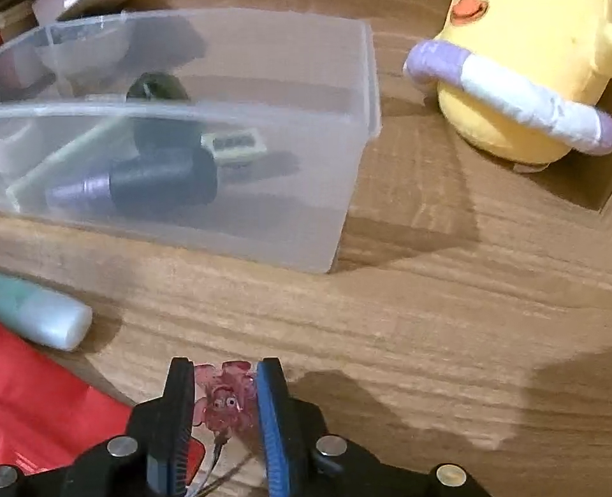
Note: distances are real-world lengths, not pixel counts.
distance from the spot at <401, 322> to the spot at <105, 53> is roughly 11 inches
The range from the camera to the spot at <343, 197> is 6 inches.
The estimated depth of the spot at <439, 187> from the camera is 9 inches.
